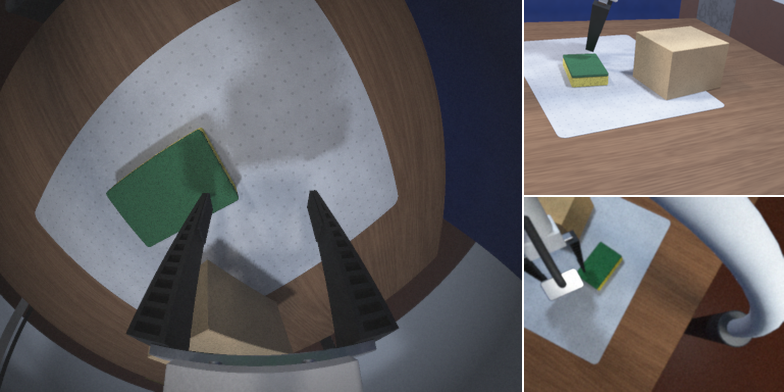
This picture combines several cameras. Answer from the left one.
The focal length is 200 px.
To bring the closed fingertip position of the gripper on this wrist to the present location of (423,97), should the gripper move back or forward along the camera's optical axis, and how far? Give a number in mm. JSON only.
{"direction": "forward", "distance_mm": 42}

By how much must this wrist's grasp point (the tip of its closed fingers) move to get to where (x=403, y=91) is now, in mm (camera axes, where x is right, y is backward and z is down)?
(184, -34, -137)

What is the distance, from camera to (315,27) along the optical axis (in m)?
0.147

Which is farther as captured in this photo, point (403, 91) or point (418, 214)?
point (418, 214)

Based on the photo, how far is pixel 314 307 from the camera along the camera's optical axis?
32.5 centimetres

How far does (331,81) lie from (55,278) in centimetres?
48.9

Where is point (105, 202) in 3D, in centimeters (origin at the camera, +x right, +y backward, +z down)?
(-16.8, -17.6, 0.7)

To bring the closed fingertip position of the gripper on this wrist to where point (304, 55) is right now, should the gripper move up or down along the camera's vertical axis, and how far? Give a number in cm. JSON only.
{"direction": "up", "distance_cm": 13.6}

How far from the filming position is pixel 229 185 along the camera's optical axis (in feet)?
0.562

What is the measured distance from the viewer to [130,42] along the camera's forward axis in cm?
12.1

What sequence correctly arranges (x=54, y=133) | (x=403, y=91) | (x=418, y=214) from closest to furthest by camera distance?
(x=54, y=133), (x=403, y=91), (x=418, y=214)

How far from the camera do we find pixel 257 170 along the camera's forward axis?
19.8 centimetres

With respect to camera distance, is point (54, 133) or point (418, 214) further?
point (418, 214)

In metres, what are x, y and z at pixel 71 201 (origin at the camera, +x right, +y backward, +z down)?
(-0.221, -0.164, 0.007)

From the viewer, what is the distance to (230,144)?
0.599 ft

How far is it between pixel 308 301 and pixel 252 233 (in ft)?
0.610

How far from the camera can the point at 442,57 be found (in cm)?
21.6

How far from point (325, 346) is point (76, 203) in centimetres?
252.4

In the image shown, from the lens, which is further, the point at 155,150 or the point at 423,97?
the point at 423,97

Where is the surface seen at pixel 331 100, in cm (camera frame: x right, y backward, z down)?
(7.1, -18.2, -9.6)

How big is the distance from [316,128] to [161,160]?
14.8 cm

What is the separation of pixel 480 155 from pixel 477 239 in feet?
0.839

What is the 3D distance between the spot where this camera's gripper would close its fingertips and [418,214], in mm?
315

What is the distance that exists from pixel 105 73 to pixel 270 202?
21.7cm

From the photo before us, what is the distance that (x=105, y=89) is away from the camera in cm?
13.4

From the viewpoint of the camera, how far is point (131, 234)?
0.198 m

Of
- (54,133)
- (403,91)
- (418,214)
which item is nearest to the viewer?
(54,133)
